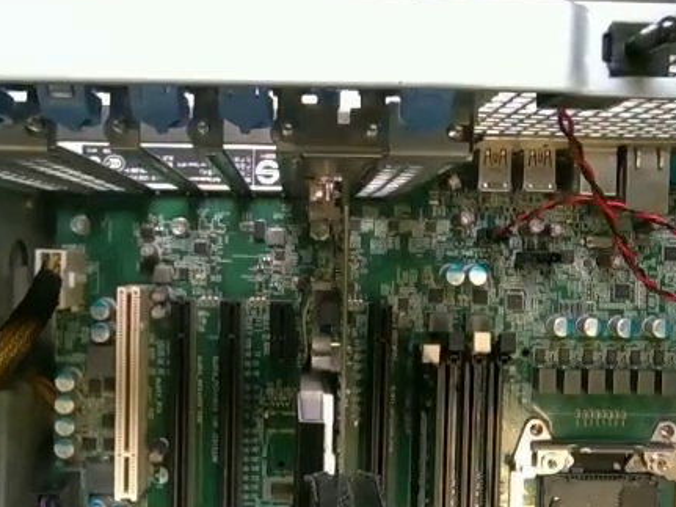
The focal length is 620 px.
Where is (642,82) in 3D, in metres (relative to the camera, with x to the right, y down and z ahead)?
(0.055, -0.031, 0.115)

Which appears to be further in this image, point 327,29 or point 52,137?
point 52,137

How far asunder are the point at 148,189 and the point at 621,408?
21.9cm

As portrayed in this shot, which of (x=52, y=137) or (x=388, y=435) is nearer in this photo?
(x=52, y=137)

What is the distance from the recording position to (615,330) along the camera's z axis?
26.4cm

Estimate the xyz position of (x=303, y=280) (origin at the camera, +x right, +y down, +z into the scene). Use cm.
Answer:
(-1.5, 1.1, 25.9)

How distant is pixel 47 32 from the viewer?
0.104m

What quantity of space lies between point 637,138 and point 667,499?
15.4 centimetres

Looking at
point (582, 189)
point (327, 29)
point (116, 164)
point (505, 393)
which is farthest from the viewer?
point (505, 393)

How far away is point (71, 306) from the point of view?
9.72 inches

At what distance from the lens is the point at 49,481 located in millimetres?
253

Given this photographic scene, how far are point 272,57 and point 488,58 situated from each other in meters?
0.038

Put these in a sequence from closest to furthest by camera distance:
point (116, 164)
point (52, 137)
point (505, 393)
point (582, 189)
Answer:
point (52, 137)
point (116, 164)
point (582, 189)
point (505, 393)

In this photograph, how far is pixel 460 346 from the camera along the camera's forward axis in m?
0.245

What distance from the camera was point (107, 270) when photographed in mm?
253

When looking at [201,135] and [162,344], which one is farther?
[162,344]

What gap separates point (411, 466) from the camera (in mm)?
261

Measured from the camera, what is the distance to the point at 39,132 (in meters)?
0.146

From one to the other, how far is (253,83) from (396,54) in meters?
0.026

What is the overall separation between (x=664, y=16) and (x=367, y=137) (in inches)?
2.54

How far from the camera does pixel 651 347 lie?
0.885 ft

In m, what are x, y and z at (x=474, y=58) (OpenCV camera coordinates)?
(0.024, -0.034, 0.110)
